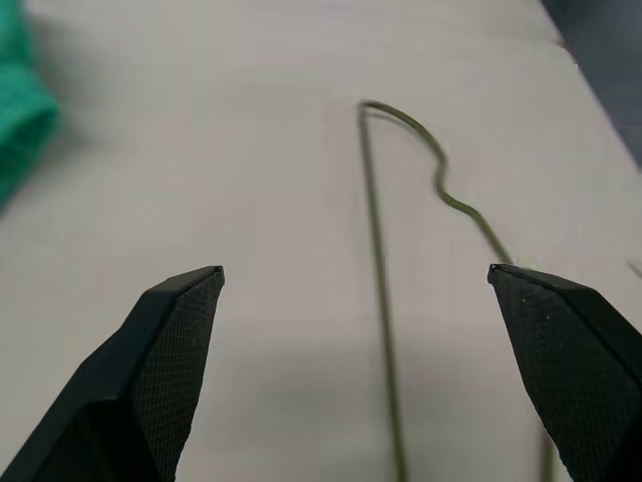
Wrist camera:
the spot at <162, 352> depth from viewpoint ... 7 centimetres
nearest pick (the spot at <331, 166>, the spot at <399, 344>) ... The spot at <399, 344>
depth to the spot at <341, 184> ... 21 centimetres
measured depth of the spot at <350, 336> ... 17 centimetres
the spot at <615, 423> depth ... 6 centimetres
